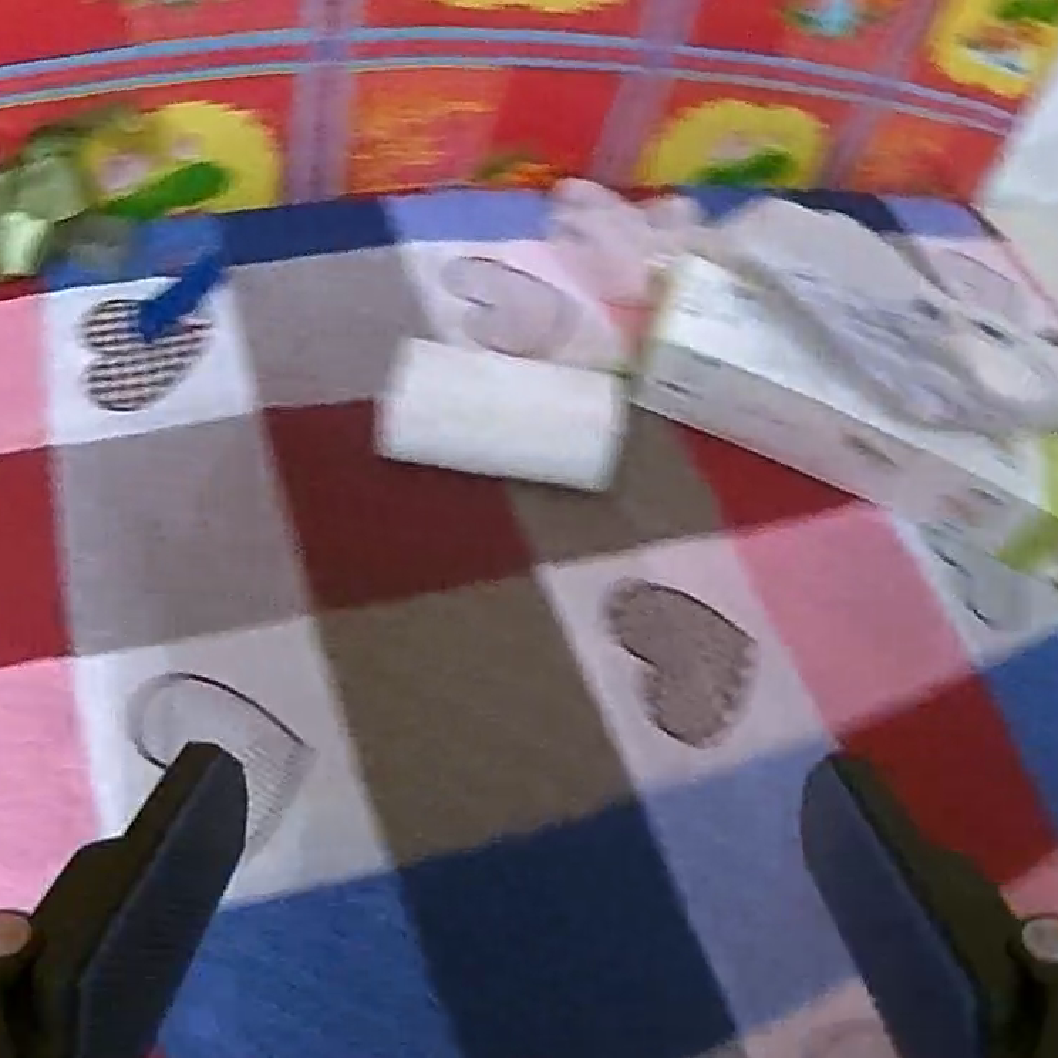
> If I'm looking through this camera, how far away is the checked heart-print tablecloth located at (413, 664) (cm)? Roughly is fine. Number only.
25
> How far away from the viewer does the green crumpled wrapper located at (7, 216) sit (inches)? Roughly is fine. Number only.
11
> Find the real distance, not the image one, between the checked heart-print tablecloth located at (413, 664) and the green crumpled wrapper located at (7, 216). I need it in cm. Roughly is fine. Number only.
23
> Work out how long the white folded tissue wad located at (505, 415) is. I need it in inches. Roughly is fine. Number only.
3
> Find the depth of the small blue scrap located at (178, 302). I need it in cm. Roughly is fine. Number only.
31
